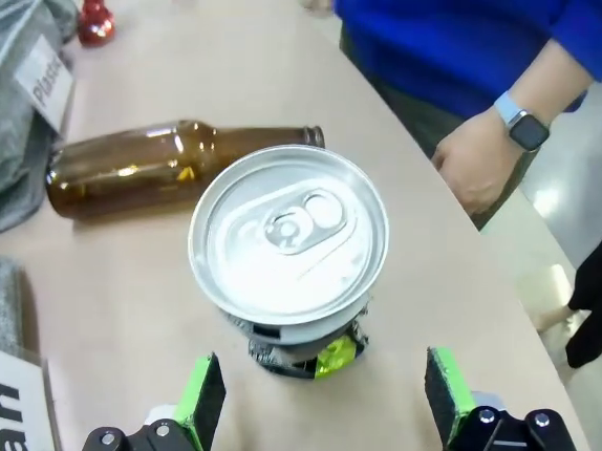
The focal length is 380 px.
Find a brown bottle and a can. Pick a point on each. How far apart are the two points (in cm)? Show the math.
Brown bottle: pixel (164, 163), depth ≈ 22.3 cm
Can: pixel (289, 228), depth ≈ 10.3 cm
Gap across the image ≈ 10.3 cm
Depth gap = 22.3 - 10.3 = 12.0 cm
Straight-line distance = √(gap across the image² + depth gap²) = √(10.3² + 12.0²) = 15.8 cm
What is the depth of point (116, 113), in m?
0.31
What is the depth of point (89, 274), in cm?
22.9
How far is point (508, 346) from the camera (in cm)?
21.7
